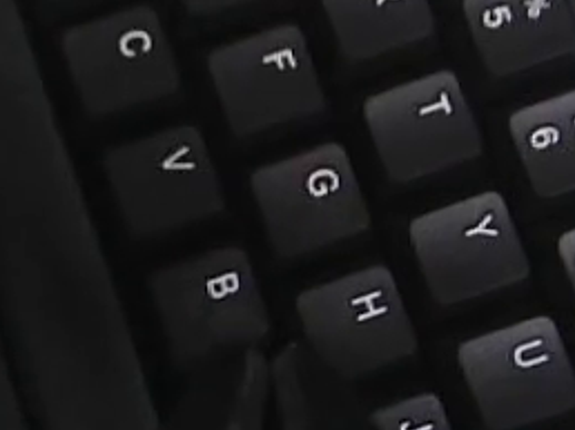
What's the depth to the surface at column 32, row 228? 160 millimeters
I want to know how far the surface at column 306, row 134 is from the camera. 162 millimeters
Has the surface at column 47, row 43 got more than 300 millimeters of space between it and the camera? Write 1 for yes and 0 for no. 0
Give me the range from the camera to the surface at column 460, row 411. 160 millimeters
